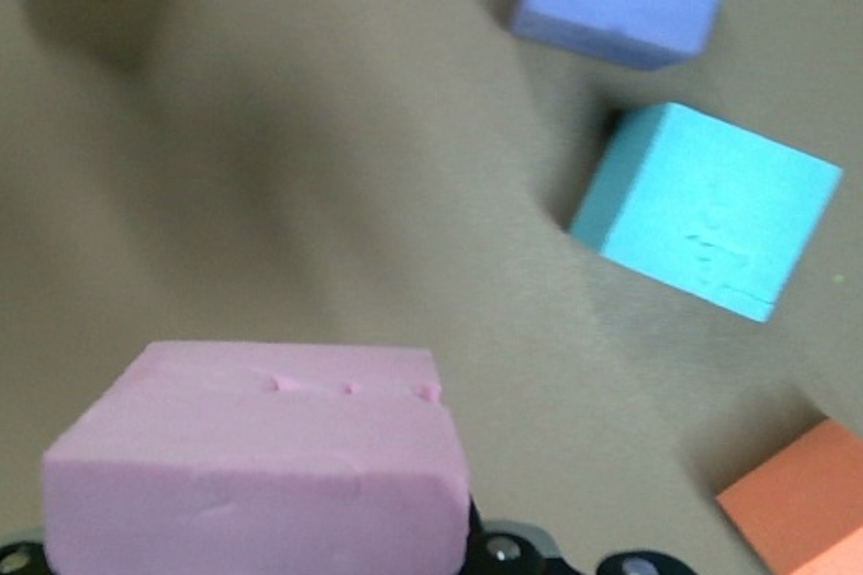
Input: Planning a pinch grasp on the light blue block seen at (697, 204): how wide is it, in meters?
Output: Looks like 0.076 meters.
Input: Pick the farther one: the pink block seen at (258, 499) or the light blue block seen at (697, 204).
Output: The light blue block, I'd say.
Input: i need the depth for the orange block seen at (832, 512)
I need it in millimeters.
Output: Close to 260 millimeters.
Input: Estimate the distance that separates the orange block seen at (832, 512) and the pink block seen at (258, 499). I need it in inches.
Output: 10.2 inches or so.
